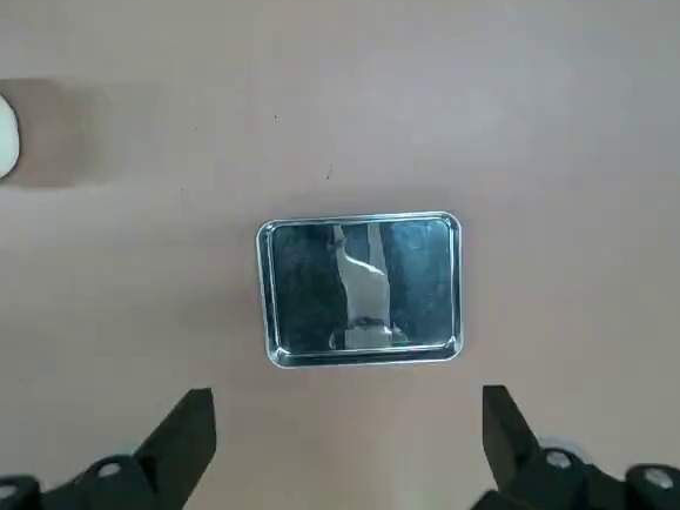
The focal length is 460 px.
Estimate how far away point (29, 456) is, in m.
0.649
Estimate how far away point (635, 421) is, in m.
0.649
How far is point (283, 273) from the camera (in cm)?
60.7
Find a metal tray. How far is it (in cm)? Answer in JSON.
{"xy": [361, 289], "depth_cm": 61.3}
